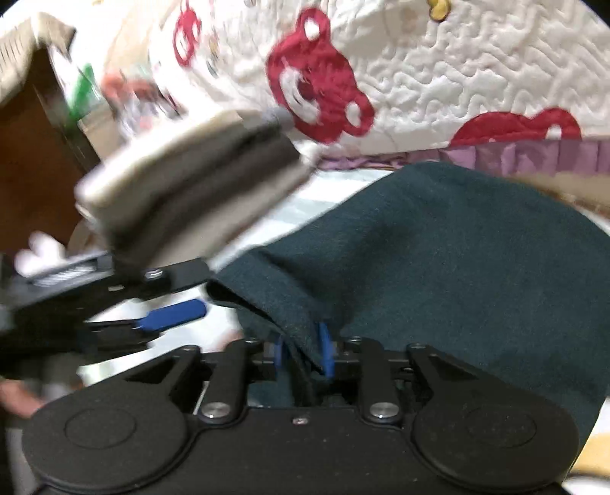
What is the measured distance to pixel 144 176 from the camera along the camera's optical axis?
0.319m

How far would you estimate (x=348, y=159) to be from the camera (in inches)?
18.94

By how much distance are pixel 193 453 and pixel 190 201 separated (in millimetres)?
356

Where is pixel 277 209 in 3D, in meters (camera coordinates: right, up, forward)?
(-0.037, 0.084, 0.444)

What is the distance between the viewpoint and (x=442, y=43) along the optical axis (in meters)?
0.237

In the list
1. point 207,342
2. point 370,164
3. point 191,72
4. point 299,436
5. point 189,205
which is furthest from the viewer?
point 191,72

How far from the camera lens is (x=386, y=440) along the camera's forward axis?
0.048 m

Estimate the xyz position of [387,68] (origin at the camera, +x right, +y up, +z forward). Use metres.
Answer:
(0.122, 0.270, 0.315)

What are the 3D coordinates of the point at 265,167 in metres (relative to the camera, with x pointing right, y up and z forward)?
(-0.055, 0.148, 0.425)

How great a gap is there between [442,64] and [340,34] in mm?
157

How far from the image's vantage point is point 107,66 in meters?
0.559

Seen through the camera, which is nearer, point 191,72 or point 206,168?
point 206,168

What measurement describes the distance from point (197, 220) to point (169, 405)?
34.8cm

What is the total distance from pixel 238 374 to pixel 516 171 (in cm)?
39.1

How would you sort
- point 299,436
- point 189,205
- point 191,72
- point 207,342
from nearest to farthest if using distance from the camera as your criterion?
1. point 299,436
2. point 207,342
3. point 189,205
4. point 191,72

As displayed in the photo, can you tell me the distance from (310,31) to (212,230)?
0.357 meters

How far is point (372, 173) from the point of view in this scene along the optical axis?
1.421 ft

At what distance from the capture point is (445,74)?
0.266 m

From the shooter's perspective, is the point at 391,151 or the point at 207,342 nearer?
the point at 207,342

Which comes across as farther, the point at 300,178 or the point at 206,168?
the point at 300,178

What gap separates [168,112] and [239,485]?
0.911 meters

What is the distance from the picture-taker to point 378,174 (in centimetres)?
42.2

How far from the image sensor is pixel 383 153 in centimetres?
42.0
